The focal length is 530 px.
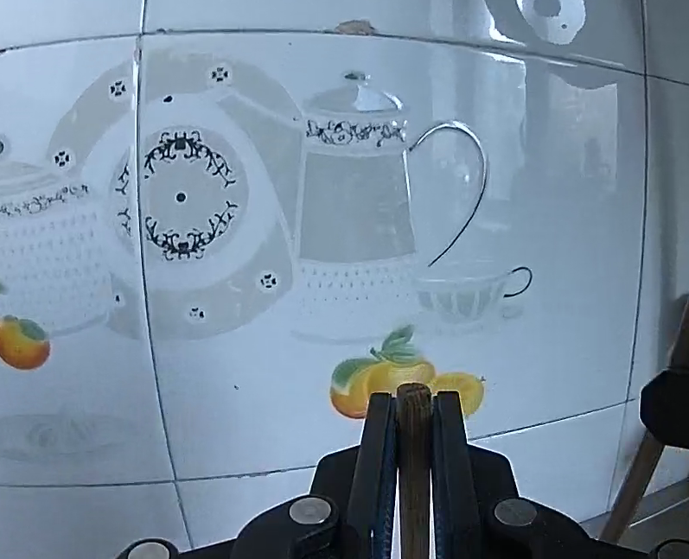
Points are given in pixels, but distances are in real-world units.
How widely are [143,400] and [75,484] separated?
7.6cm

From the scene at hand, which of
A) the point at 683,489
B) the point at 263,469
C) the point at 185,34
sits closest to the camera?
the point at 185,34

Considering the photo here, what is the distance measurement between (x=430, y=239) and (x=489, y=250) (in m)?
0.039

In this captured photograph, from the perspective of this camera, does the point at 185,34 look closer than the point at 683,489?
Yes

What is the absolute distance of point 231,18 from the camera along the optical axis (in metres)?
0.251

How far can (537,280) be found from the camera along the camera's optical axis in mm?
322

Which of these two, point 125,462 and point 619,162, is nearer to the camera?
point 125,462

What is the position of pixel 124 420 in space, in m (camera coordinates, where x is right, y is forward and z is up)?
(-0.126, 0.277, -0.079)

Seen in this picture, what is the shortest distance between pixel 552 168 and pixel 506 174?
35mm

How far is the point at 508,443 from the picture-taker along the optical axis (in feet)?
1.120

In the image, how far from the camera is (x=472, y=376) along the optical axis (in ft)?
1.063

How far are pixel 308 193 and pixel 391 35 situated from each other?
0.324 feet

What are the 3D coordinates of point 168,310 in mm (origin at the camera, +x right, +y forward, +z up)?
(-94, 272, -17)

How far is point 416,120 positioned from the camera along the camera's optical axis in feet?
0.932

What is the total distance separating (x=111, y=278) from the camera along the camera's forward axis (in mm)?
262

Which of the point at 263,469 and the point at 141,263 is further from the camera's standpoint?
the point at 263,469

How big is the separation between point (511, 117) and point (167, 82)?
0.197 m

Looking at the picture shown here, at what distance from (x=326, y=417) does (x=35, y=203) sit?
203mm

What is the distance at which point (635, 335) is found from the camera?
352 millimetres

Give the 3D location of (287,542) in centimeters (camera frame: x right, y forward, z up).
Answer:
(-1.0, 7.4, -4.0)

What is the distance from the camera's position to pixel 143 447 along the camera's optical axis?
0.927 ft

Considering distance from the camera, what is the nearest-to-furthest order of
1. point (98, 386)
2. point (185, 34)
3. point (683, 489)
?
point (185, 34), point (98, 386), point (683, 489)

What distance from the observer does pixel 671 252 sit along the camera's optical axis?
347 millimetres
